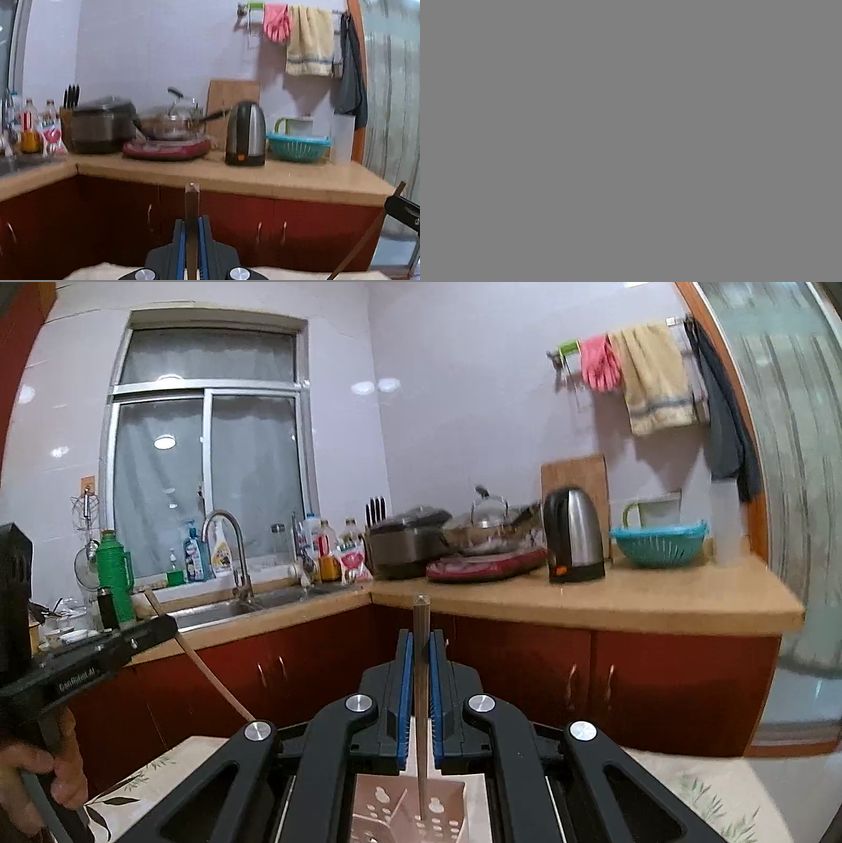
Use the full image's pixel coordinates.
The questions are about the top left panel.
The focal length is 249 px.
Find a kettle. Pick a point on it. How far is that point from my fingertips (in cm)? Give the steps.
Where the fingertips would meet: pixel (190, 229), depth ≈ 13.1 cm
Kettle: pixel (246, 135), depth ≈ 81.7 cm
Ahead = object depth − fingertip depth = 81.7 − 13.1 = 68.6 cm
Right of the fingertips ≈ 19.0 cm
Down from the fingertips ≈ -13.3 cm
Straight-line distance = √(ahead² + right² + down²) = √(68.6² + 19.0² + (-13.3)²) = 72.4 cm
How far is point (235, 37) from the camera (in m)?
1.144
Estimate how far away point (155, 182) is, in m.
0.781
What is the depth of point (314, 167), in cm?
86.6
